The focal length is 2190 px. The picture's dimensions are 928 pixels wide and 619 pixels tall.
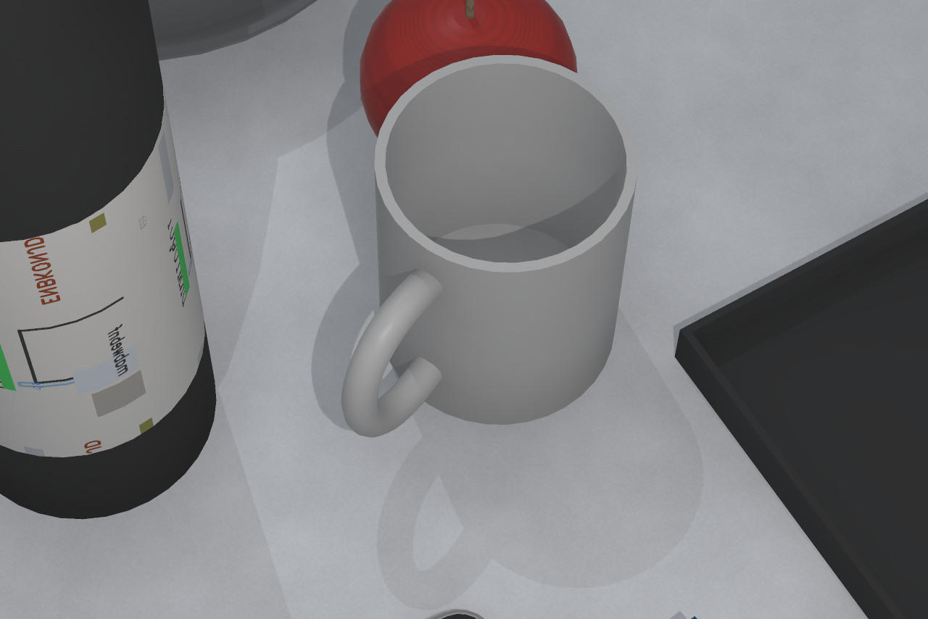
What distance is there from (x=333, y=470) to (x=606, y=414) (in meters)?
0.084

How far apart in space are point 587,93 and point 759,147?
11.4 centimetres

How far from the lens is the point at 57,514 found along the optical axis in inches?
25.07

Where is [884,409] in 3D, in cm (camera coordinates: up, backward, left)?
(-3.0, -65.7, -12.6)

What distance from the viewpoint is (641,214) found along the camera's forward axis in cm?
69.5

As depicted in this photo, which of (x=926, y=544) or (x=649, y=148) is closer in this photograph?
(x=926, y=544)

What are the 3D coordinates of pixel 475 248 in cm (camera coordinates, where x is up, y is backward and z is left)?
(1.9, -68.3, -0.4)

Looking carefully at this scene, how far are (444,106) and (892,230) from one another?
15.1cm

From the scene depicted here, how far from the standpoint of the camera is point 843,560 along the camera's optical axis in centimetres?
62.2

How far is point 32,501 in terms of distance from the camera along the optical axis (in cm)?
63.3

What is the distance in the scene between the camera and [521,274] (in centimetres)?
58.3

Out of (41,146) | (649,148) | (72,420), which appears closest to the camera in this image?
(41,146)

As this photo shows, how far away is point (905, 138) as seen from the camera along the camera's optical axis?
0.711 m

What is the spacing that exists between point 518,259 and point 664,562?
0.356ft

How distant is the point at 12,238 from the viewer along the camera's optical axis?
509 mm

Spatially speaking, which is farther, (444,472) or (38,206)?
(444,472)

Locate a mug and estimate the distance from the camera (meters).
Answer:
(494, 199), 0.676 meters

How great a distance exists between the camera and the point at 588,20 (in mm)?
734
